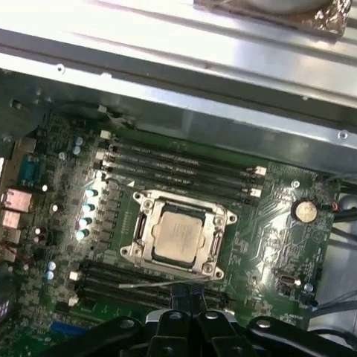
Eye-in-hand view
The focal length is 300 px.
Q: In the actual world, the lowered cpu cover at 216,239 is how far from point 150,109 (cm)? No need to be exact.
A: 14 cm.
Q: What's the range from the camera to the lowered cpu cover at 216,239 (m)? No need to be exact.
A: 0.28 m.
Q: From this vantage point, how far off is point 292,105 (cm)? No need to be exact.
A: 14 cm.
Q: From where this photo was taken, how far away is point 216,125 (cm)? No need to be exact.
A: 21 cm.
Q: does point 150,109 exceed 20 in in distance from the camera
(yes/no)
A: No.
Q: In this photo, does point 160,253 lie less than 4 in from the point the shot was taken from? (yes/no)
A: No.
